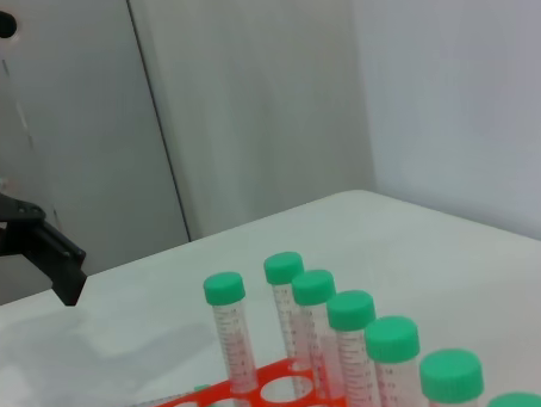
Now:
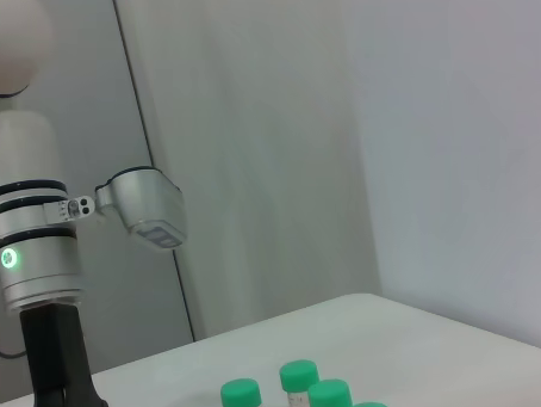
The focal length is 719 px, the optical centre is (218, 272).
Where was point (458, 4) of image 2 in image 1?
out of view
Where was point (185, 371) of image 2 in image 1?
[175, 272]
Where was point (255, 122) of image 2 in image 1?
[246, 13]
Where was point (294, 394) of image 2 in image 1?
[279, 286]
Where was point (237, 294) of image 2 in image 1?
[231, 196]
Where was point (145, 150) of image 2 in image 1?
[133, 48]
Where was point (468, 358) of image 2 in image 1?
[459, 251]
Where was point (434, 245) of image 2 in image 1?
[428, 137]
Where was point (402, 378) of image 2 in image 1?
[391, 273]
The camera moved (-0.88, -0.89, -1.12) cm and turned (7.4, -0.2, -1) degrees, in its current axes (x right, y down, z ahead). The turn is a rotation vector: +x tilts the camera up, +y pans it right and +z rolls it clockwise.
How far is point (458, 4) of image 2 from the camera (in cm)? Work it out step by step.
Same point in image 1: out of view, so can't triangulate
Depth ≈ 65.5 cm
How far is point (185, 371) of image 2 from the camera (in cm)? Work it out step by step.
Same point in image 1: (175, 272)
Lens distortion: small
With the camera's turn undone = (175, 272) rotated by (-7.4, 0.2, 1) degrees = (176, 365)
Disparity in x = 176 - 185 = -9 px, too small to triangulate
Depth ≈ 82.1 cm
